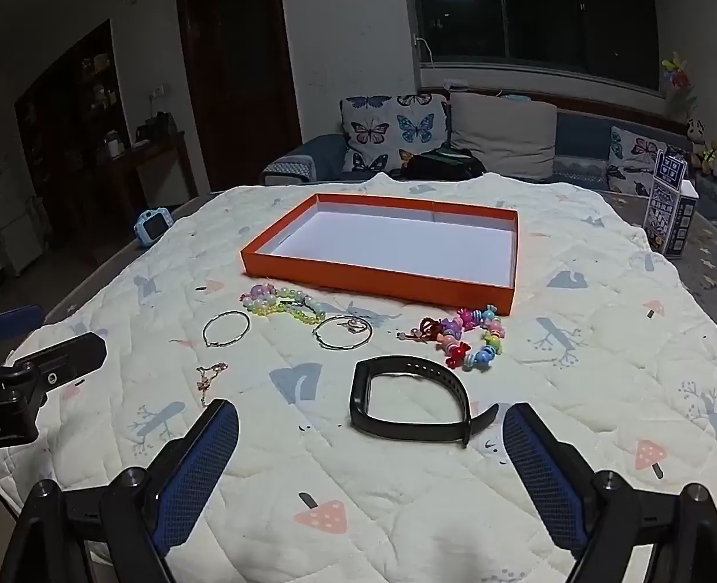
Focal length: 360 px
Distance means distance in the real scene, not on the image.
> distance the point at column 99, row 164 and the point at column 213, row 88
About 1.02 metres
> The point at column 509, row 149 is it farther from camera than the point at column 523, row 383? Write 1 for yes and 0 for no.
1
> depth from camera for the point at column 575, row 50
About 1.93 metres
